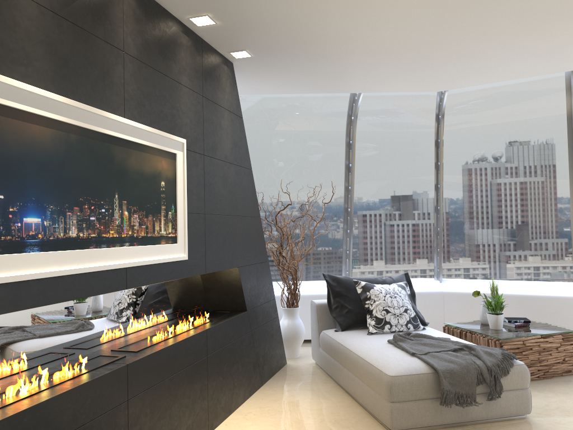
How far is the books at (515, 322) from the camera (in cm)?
517.9
